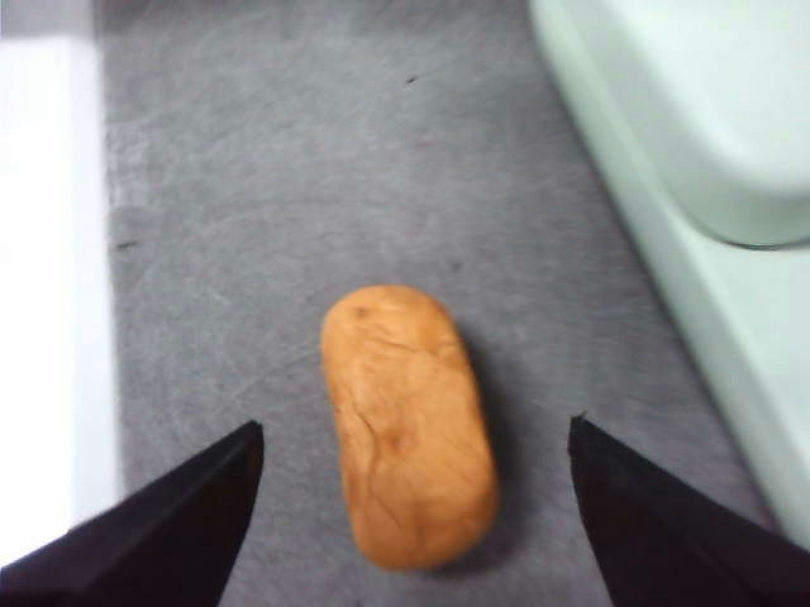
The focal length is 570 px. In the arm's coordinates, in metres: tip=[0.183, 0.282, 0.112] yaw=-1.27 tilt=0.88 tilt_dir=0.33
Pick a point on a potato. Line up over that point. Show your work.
Potato: pixel (406, 424)
Going straight down, the gripper lands at: (422, 484)
Error right in the image ≈ -0.005 m
Error up in the image ≈ 0.016 m
Image right, in the arm's axes = (cos(yaw), sin(yaw)) = (cos(-1.27), sin(-1.27)) = (0.296, -0.955)
Image up, in the arm's axes = (-sin(yaw), cos(yaw)) = (0.955, 0.296)
Move = error right × image right + error up × image up = -0.005 × (0.296, -0.955) + 0.016 × (0.955, 0.296) = (0.014, 0.010) m
Target = tip + move = (0.183, 0.282) + (0.014, 0.010) = (0.197, 0.292) m
Length of the move = √(0.014² + 0.010²) = 0.017 m
Lined up before moving (within 0.02 m)? 0.017 < 0.02, so yes
